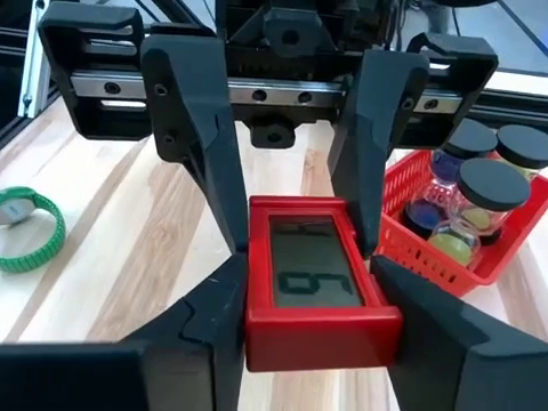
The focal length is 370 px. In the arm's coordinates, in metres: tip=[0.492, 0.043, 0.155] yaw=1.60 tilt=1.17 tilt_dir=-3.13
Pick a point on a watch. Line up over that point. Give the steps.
Watch: at (8, 207)
Going straight down, the gripper lands at: (312, 271)
Error right in the picture ≈ -0.225 m
Error up in the picture ≈ 0.153 m
Picture right, in the arm's axes = (cos(yaw), sin(yaw)) = (cos(1.60), sin(1.60)) = (-0.029, 1.000)
Picture up, in the arm's axes = (-sin(yaw), cos(yaw)) = (-1.000, -0.029)
Move = error right × picture right + error up × picture up = -0.225 × (-0.029, 1.000) + 0.153 × (-1.000, -0.029) = (-0.146, -0.229) m
Target = tip + move = (0.492, 0.043) + (-0.146, -0.229) = (0.346, -0.186) m
Length of the move = √((-0.146)² + (-0.229)²) = 0.272 m
Already lined up (within 0.02 m)? 0.272 ≥ 0.02, so no
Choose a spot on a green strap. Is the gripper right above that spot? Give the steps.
Green strap: at (18, 264)
Going straight down, the gripper lands at: (312, 271)
Error right in the picture ≈ -0.200 m
Error up in the picture ≈ 0.107 m
Picture right, in the arm's axes = (cos(yaw), sin(yaw)) = (cos(1.60), sin(1.60)) = (-0.029, 1.000)
Picture up, in the arm's axes = (-sin(yaw), cos(yaw)) = (-1.000, -0.029)
Move = error right × picture right + error up × picture up = -0.200 × (-0.029, 1.000) + 0.107 × (-1.000, -0.029) = (-0.101, -0.203) m
Target = tip + move = (0.492, 0.043) + (-0.101, -0.203) = (0.391, -0.160) m
Length of the move = √((-0.101)² + (-0.203)²) = 0.227 m
Lined up (within 0.02 m)? 0.227 ≥ 0.02, so no
